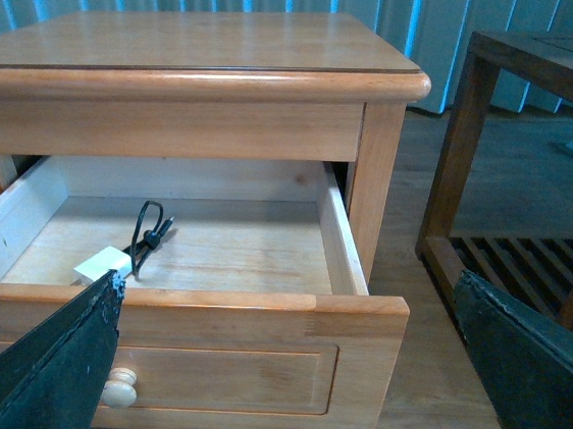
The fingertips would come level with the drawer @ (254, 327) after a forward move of 10.0 centimeters.
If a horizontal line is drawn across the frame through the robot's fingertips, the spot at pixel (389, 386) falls below it.
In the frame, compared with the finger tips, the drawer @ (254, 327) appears lower.
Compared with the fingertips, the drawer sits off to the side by 0.4 centimeters to the left.
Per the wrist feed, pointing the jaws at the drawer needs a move down.
